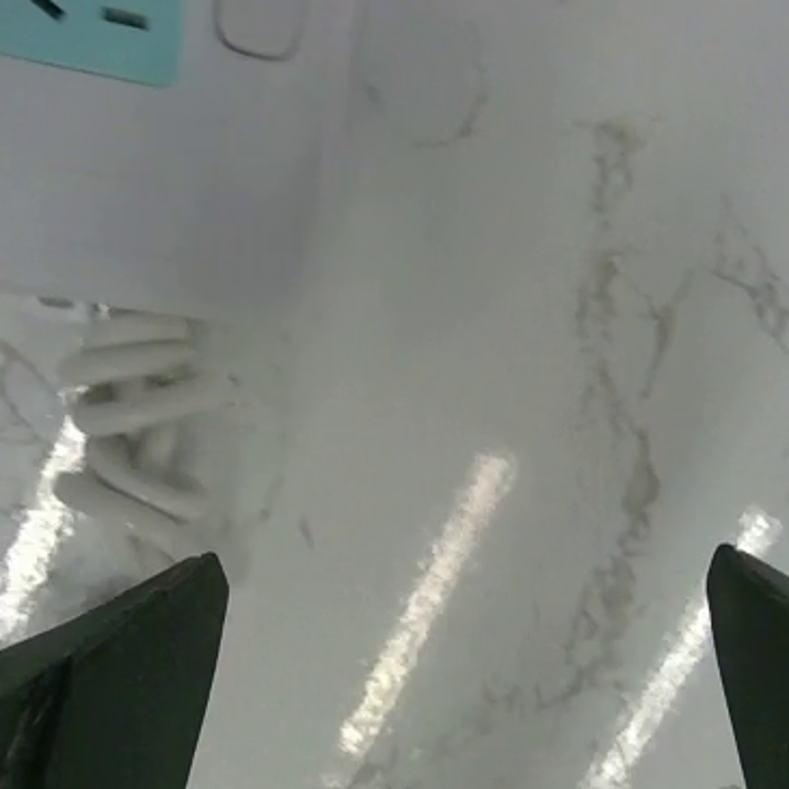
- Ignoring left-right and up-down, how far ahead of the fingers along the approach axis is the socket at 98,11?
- 0.086 meters along the approach axis.
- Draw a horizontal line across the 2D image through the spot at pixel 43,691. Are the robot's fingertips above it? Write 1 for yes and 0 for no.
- 1.
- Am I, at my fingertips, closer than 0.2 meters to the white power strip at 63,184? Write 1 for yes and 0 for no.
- 1
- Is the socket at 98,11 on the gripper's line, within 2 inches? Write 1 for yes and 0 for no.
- 0
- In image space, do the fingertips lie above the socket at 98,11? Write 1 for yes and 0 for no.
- 0.
